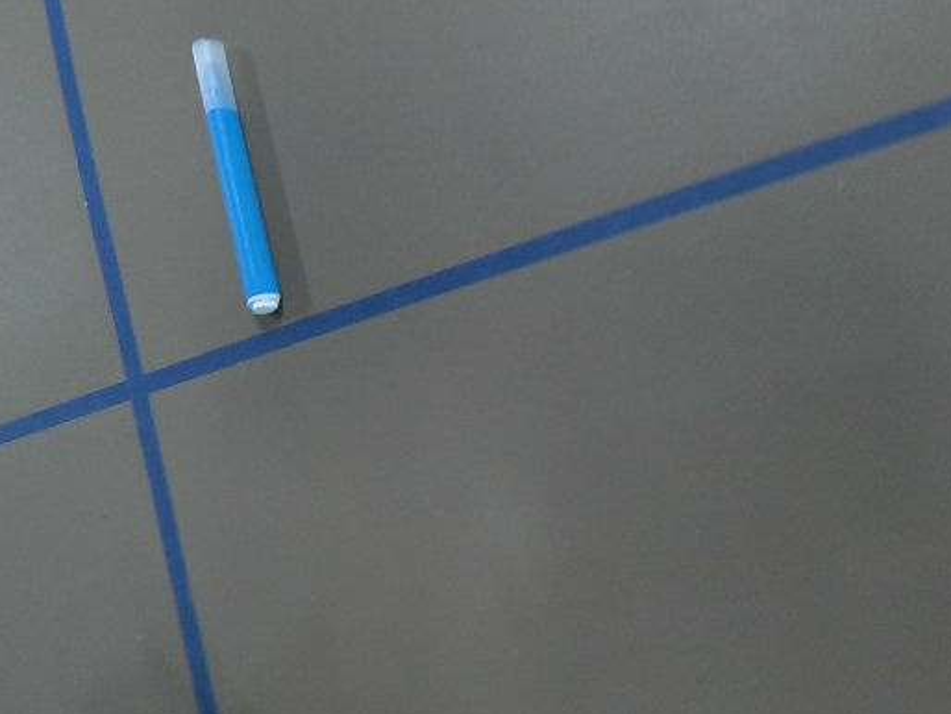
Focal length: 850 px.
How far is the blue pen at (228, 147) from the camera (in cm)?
40.4
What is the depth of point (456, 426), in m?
0.358
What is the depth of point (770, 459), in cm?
31.7
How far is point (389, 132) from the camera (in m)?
0.376
